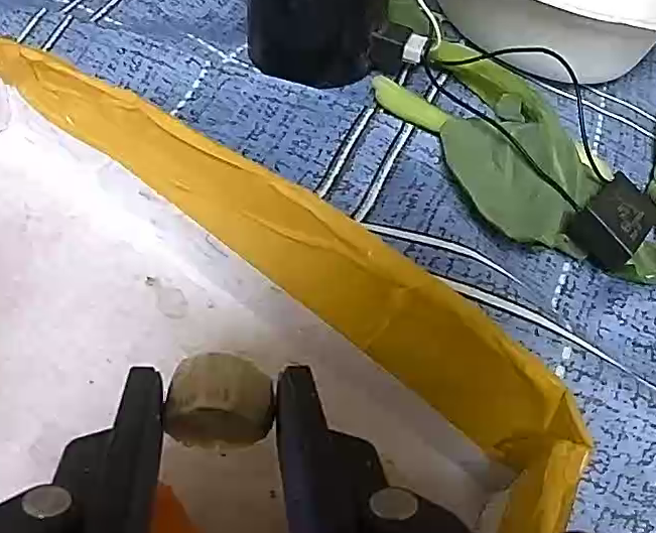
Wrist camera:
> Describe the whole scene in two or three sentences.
A black two-fingered gripper holds a short, tan, rounded piece over a white surface with a raised yellow edge. Beyond the edge is a blue patterned cloth with dark writing-like marks and white lines. On the cloth are green leafy pieces, a black cylindrical object, a white rounded container and a black cable with a small black box.
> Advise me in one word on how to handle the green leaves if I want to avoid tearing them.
Gently
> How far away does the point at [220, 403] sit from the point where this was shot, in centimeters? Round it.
about 11 cm
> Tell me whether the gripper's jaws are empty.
No, there is a small tan object between the jaws.
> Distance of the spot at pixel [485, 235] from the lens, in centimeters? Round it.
about 20 cm
